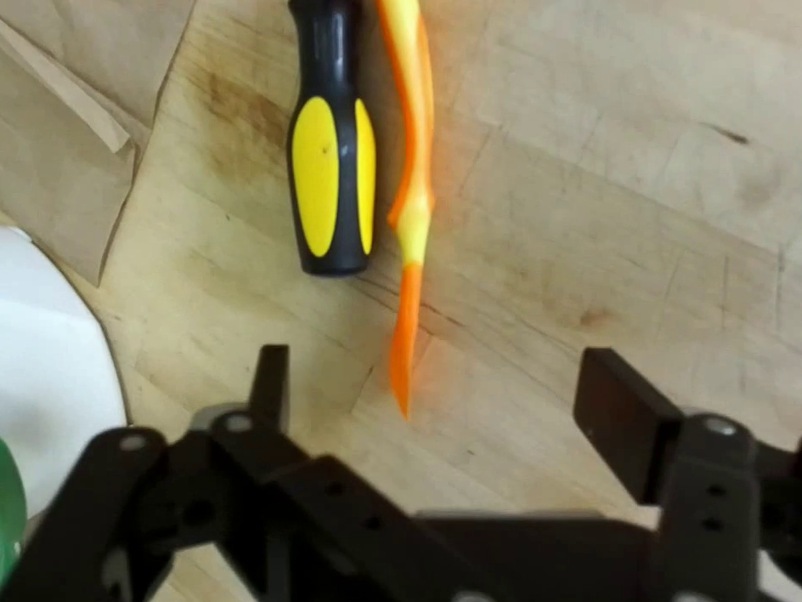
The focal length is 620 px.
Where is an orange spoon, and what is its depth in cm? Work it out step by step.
Location: (407, 230)
Opposite edges: (391, 210), (433, 208)
Size in pixels = sqrt((433 - 391)**2 + (210 - 208)**2) = 42 px
Actual size ~ 1.4 cm
Distance from the camera = focal length * actual size / size in pixels = 620 * 1.4 / 42 = 20.7 cm
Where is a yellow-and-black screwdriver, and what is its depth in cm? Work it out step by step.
Location: (331, 139)
Opposite edges: (289, 138), (373, 138)
Size in pixels = 373 - 289 = 84 px
Actual size ~ 2.8 cm
Distance from the camera = focal length * actual size / size in pixels = 620 * 2.8 / 84 = 20.7 cm
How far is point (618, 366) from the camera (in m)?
0.146
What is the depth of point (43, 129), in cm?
29.3
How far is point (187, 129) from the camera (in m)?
0.255
